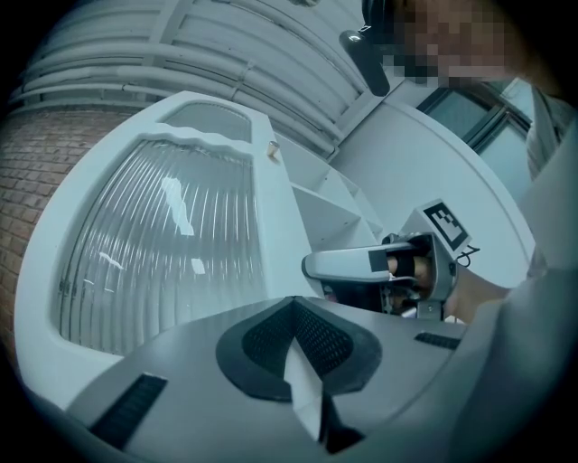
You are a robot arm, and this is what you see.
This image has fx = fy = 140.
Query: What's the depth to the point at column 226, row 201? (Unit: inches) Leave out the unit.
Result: 5.7
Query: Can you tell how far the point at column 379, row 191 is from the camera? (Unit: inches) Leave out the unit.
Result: 38.4
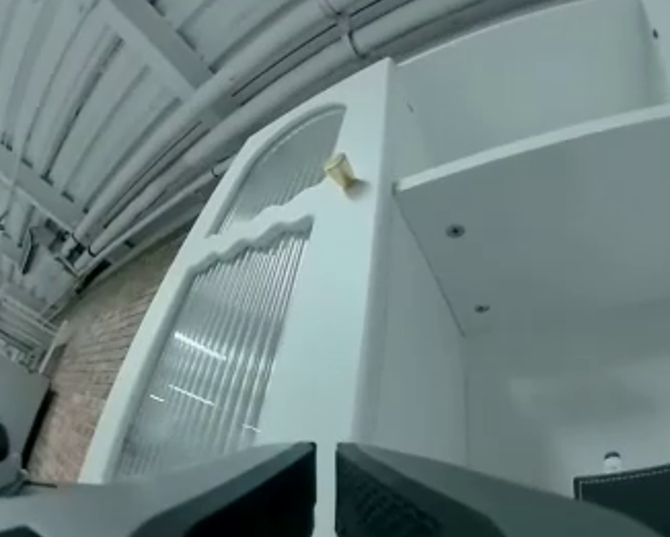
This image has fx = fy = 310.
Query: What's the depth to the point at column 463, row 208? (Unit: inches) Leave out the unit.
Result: 9.2
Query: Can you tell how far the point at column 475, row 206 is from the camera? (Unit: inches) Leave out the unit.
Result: 9.1
